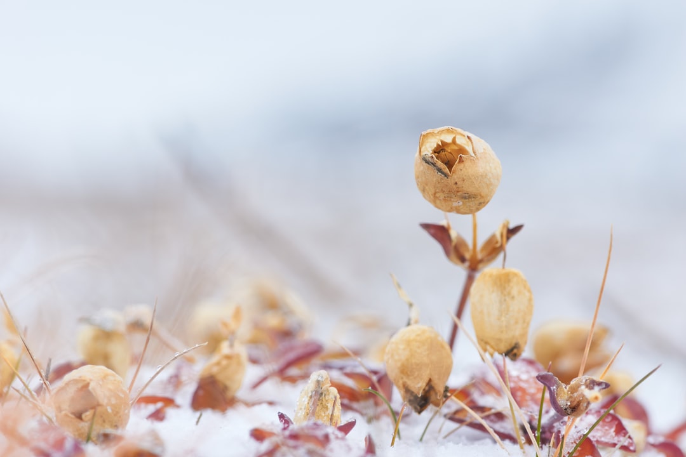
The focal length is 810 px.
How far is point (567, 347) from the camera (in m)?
0.174
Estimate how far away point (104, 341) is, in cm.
15.1
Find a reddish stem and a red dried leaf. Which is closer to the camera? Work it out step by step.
Reddish stem: at (462, 304), depth ≈ 14.0 cm
Red dried leaf: at (292, 357), depth ≈ 16.5 cm
Compare the depths: 14.0 < 16.5
Closer: reddish stem
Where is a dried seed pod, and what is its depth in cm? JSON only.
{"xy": [502, 311], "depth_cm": 12.3}
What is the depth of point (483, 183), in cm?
11.7
